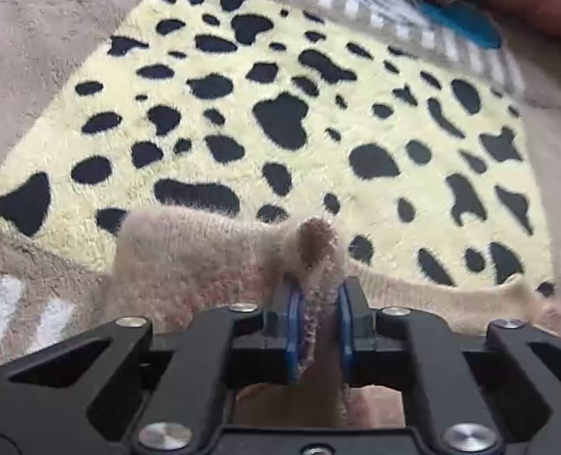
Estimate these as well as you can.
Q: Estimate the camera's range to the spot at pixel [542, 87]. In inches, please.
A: Looks like 16.2 in.
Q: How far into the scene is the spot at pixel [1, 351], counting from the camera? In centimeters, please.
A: About 17.3 cm.
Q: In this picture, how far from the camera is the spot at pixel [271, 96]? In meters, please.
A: It's about 0.299 m away.
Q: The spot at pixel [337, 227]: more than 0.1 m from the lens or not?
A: yes
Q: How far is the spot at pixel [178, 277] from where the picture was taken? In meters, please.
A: I'd say 0.173 m.
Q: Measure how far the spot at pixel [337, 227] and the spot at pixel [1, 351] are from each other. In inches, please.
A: I get 6.4 in.
